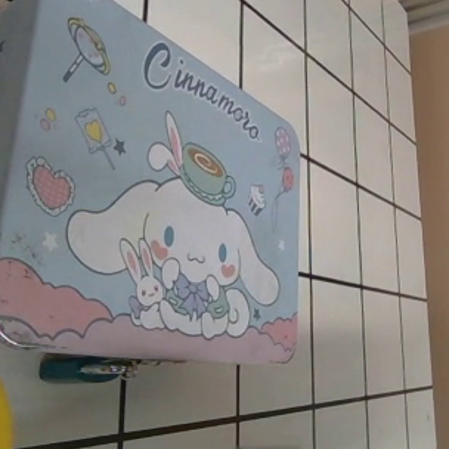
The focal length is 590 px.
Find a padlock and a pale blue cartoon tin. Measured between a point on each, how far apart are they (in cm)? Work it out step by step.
Padlock: at (89, 368), depth ~ 24.2 cm
Pale blue cartoon tin: at (110, 173), depth ~ 20.7 cm
Offset across the image ~ 8.2 cm
Depth offset = 24.2 - 20.7 = 3.5 cm
Straight-line distance = sqrt(offset across the image**2 + depth offset**2) = sqrt(8.2**2 + 3.5**2) = 8.9 cm
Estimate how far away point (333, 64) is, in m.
0.574
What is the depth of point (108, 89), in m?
0.212
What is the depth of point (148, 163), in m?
0.224
